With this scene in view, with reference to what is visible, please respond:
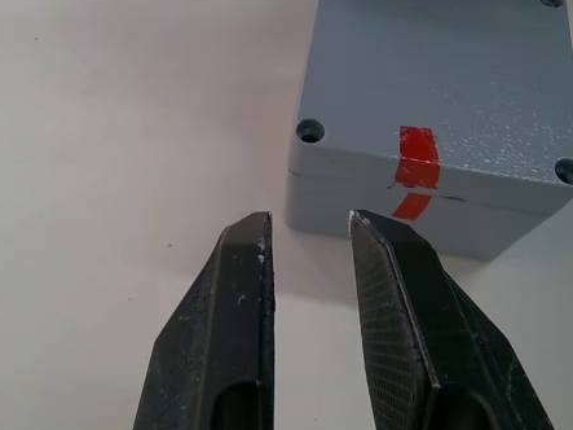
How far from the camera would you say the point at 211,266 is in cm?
7.7

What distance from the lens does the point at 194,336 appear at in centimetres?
6.7

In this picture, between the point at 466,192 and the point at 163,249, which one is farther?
the point at 163,249

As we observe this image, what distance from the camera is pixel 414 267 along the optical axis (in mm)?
74

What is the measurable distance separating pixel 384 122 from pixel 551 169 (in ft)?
0.143

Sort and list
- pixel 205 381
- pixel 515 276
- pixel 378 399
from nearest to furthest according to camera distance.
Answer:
pixel 205 381, pixel 378 399, pixel 515 276

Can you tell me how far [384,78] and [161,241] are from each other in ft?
0.308

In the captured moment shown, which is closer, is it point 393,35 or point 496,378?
point 496,378

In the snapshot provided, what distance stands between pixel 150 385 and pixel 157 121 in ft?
0.502

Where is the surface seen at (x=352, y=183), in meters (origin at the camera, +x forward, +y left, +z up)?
(0.144, -0.018, 0.009)

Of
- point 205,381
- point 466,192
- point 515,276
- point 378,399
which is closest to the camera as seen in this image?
point 205,381

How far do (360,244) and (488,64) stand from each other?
0.089 m

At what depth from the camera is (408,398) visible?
6.6 centimetres

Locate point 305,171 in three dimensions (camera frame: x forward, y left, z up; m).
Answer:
(0.142, -0.005, 0.012)

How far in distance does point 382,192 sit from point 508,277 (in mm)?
65

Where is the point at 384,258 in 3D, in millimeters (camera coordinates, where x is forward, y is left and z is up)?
(77, -15, -6)

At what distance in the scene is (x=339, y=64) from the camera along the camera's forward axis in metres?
0.146

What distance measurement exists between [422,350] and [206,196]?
132 millimetres

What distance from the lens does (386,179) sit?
0.456ft

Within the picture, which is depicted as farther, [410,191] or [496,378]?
[410,191]

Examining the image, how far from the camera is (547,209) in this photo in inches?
5.58

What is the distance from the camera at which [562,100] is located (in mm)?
142

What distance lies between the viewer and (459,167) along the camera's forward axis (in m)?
0.130
